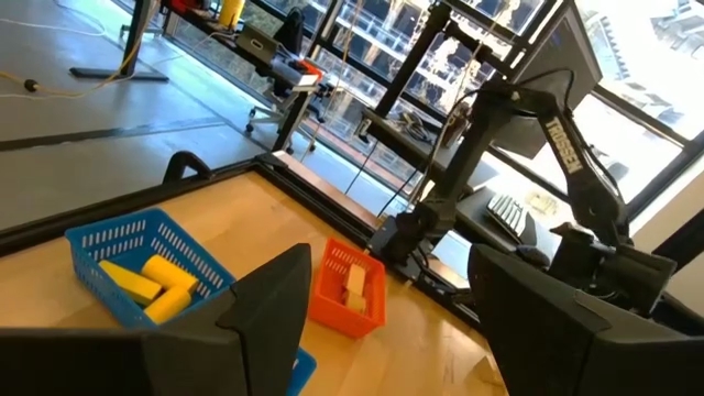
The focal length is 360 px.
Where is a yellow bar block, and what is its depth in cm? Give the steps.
Pixel: (162, 271)
Endpoints: (147, 262), (193, 289)
Apparent size = √((193 − 147)² + (289 − 262)²) = 53 px
Physical size ≈ 6.6 cm
Depth = focal length × physical size / apparent size = 360 × 6.6 / 53 = 44.8 cm
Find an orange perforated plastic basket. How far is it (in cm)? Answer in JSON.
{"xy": [328, 311], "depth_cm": 50.6}
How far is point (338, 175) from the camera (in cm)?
305.3
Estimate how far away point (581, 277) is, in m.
0.512
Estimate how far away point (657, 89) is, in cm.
279.0
